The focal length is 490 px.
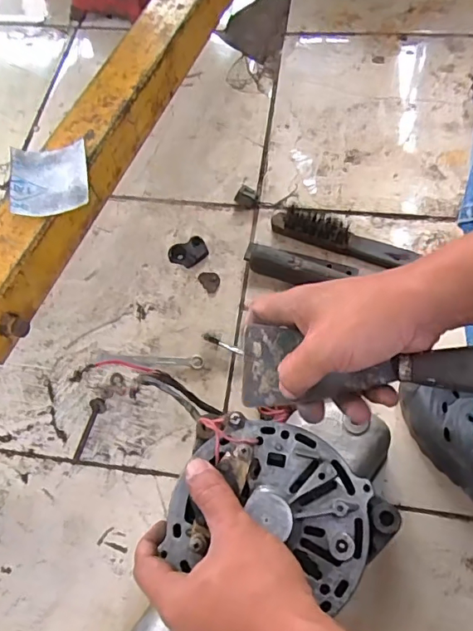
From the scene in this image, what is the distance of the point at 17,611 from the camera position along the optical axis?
20.81 inches

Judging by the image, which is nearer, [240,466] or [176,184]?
[240,466]

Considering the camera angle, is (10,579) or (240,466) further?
(10,579)

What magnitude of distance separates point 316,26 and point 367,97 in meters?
0.20

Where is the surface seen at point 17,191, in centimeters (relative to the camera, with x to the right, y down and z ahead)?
(-24.4, -13.8, 54.8)

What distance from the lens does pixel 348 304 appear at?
0.979 feet

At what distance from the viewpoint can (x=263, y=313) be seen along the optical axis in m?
0.35

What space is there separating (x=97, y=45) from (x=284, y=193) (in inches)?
19.28

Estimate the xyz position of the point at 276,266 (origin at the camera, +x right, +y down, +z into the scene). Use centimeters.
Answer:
(5.3, -6.4, 64.7)

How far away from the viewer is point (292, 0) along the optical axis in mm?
948

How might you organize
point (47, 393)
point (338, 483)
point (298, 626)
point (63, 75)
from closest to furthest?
point (298, 626), point (338, 483), point (47, 393), point (63, 75)

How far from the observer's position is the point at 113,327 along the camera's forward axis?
26.57 inches

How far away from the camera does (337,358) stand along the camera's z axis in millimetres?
293

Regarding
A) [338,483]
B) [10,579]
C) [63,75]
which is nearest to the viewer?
[338,483]

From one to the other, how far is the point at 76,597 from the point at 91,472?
131 millimetres

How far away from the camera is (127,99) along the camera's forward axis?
0.62 metres

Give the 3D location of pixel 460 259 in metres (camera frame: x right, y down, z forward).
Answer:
(0.124, -0.031, 0.273)

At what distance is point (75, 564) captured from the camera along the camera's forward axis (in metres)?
0.55

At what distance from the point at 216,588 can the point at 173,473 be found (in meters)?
0.32

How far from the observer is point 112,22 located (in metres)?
0.94

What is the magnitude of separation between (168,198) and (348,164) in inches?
11.45

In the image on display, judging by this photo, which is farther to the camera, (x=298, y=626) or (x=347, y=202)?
(x=347, y=202)

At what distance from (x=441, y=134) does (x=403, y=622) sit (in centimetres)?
68.1
